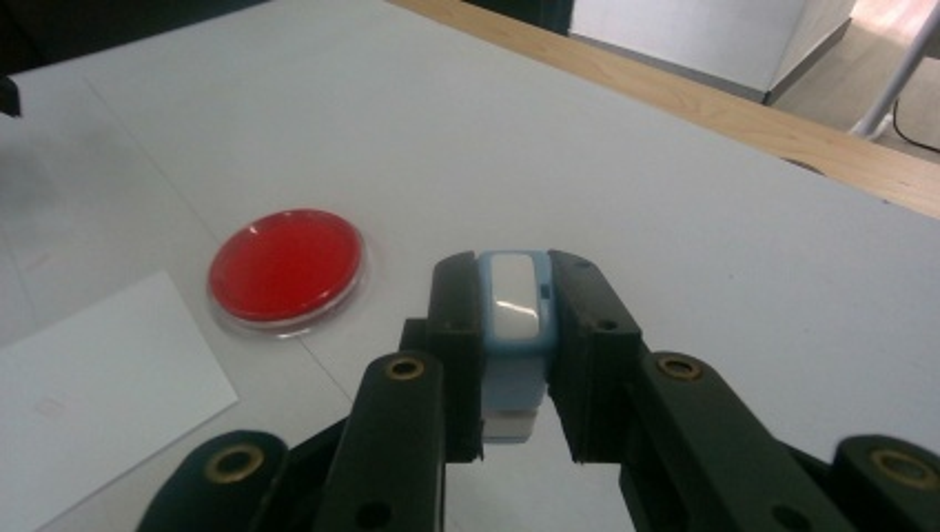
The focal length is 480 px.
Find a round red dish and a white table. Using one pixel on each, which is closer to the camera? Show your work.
Round red dish: pixel (287, 267), depth ≈ 24.4 cm
White table: pixel (621, 156), depth ≈ 32.0 cm
Depths: 24.4 < 32.0
Closer to the camera: round red dish
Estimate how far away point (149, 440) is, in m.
0.20
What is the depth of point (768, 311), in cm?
23.1
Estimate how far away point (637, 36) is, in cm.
157.1
